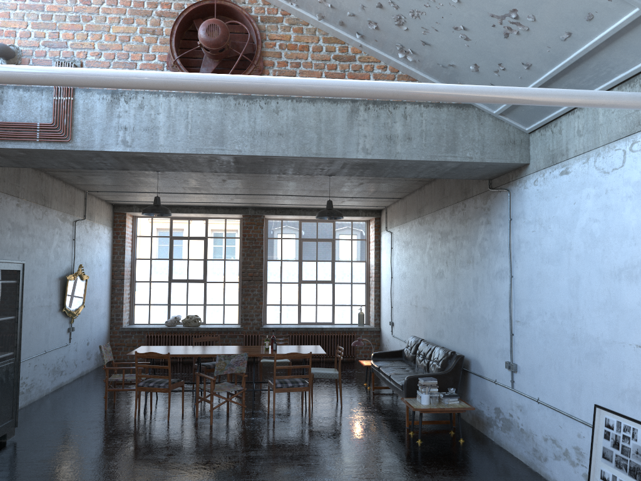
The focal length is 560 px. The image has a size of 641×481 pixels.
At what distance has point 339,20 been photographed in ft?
19.5

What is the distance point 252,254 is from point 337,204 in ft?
8.46

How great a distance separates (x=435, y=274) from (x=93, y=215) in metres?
7.60

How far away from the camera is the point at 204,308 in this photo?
14805mm

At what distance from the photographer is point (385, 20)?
555 centimetres

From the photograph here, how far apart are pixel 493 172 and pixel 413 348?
399 cm

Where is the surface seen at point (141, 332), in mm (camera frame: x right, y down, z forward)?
(-4479, 2291, 13865)

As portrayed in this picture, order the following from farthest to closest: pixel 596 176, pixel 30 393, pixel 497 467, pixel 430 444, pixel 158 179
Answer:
pixel 158 179
pixel 30 393
pixel 430 444
pixel 497 467
pixel 596 176

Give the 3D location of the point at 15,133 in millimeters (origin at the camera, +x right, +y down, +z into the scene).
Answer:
(-3171, -1118, 5781)

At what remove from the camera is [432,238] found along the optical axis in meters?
10.0

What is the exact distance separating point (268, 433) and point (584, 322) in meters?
4.31

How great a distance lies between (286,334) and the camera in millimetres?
14211

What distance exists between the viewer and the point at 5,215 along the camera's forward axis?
8.19 meters

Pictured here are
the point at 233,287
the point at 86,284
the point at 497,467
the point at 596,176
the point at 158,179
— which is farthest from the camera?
the point at 233,287

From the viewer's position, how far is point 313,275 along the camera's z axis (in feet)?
49.7

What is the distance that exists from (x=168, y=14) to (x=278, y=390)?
5.25 meters

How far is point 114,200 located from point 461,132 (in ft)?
30.9

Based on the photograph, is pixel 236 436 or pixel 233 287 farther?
pixel 233 287

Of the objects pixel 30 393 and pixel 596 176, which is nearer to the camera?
pixel 596 176

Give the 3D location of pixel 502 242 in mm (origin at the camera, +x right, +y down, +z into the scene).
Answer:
(2314, 20, 7039)

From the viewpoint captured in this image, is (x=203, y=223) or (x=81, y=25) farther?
(x=203, y=223)

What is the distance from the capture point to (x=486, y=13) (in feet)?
15.4

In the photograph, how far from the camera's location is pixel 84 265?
11.8 meters
